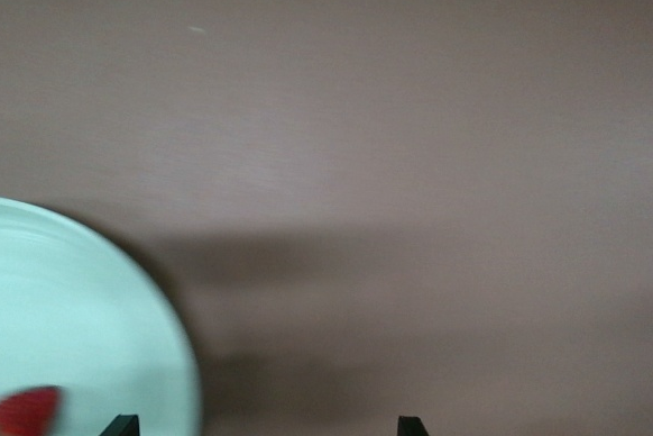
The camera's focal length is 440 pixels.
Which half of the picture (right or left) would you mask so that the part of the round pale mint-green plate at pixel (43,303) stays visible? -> right
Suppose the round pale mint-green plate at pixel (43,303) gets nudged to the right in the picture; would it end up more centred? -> yes
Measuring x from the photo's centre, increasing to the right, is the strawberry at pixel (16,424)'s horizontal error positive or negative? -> negative
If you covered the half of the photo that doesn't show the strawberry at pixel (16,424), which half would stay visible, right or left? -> left
